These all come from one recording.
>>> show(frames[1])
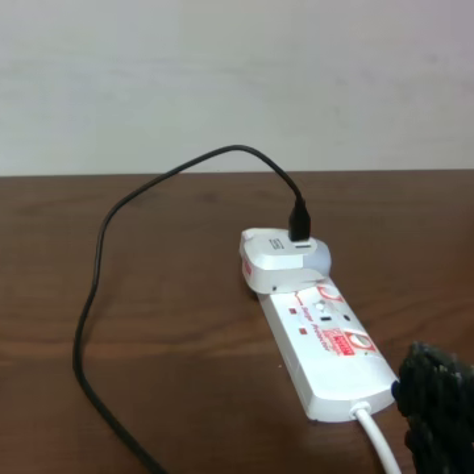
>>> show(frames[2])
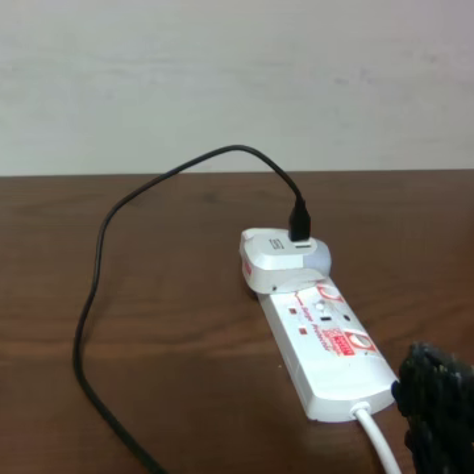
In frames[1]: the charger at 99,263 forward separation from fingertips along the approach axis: 0.293 m
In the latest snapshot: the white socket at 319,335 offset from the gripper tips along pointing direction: 0.182 m
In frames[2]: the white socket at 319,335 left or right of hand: right
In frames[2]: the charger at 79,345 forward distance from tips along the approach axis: 0.192 m
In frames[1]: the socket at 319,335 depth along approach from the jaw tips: 0.182 m
